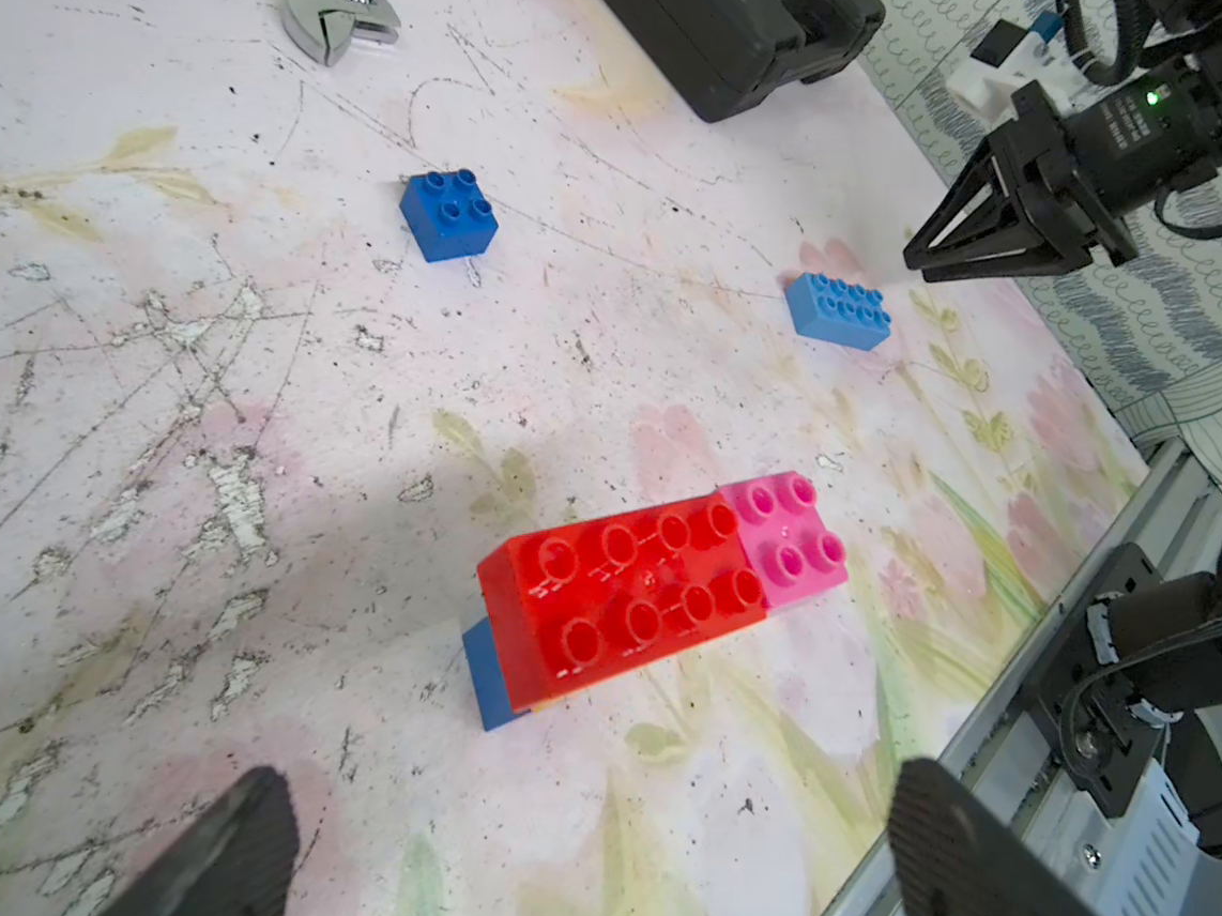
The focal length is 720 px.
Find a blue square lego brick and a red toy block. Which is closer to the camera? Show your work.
Blue square lego brick: at (447, 212), depth ≈ 31.9 cm
Red toy block: at (611, 591), depth ≈ 16.0 cm
Depths: 16.0 < 31.9
Answer: red toy block
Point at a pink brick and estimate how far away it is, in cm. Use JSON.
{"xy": [790, 546], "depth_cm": 18.4}
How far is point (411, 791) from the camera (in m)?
0.227
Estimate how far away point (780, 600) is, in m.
0.179
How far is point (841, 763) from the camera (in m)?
0.312
